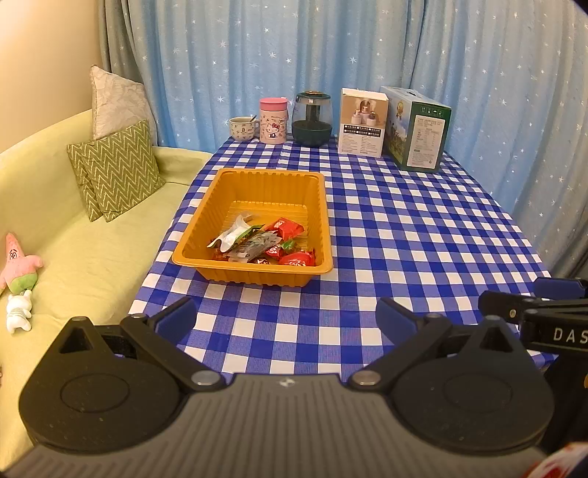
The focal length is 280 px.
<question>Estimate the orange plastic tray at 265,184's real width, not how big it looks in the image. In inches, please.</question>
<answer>Close to 8.4 in.</answer>
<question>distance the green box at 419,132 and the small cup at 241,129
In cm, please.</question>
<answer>52.5 cm</answer>
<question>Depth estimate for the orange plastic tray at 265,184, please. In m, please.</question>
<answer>I'd estimate 0.543 m.</answer>
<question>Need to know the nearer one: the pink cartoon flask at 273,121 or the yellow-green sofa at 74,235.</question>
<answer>It's the pink cartoon flask.</answer>
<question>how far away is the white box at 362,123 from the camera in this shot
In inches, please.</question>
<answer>That's 28.1 in.</answer>
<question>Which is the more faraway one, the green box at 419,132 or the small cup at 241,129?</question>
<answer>The small cup, it's more distant.</answer>
